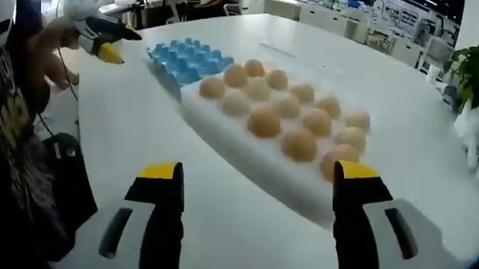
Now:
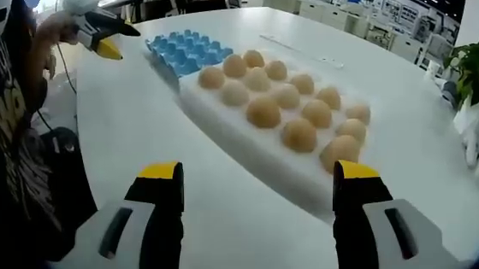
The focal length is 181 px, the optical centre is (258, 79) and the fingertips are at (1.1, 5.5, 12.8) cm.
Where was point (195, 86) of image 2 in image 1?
[196, 96]
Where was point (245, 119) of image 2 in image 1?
[246, 128]
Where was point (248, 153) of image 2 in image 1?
[249, 162]
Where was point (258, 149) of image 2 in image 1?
[259, 159]
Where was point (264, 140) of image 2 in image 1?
[265, 149]
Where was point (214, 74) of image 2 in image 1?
[215, 84]
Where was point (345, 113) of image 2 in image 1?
[345, 121]
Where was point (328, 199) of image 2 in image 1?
[328, 204]
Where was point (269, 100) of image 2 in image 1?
[270, 109]
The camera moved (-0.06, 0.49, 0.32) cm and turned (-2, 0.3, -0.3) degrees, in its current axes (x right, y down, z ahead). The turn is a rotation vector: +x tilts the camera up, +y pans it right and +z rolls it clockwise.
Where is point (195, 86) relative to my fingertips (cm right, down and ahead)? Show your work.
Same point in image 1: (196, 96)
Lens distortion: small
Without the rotation = (196, 96) rotated by (2, -0.3, 0.3) degrees = (195, 89)
Shift in y = 89 - 86 = 3 px, too small to triangulate
Estimated depth: about 25.6 cm
Right of the camera: about -9.3 cm
Down from the camera: about 1.1 cm
Offset = (right, down, depth) - fingertips = (-9.3, 1.1, 25.6) - (1.1, 5.5, 12.8) = (-10.4, -4.4, 12.8) cm
Between the fingers? no
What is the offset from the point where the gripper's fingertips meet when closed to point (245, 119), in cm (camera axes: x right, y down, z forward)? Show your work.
Same point in image 1: (246, 128)
Lens distortion: small
Without the rotation = (246, 128) rotated by (2, -0.3, 0.3) degrees = (245, 121)
Shift in y = 121 - 119 = 2 px, too small to triangulate
Estimated depth: about 21.5 cm
Right of the camera = (x - centre x) * depth / focal length = (245 - 258) * 21.5 / 181 = -1.5 cm
Down from the camera = (y - centre y) * depth / focal length = (119 - 79) * 21.5 / 181 = 4.8 cm
Offset = (right, down, depth) - fingertips = (-1.5, 4.8, 21.5) - (1.1, 5.5, 12.8) = (-2.6, -0.7, 8.7) cm
Between the fingers? no
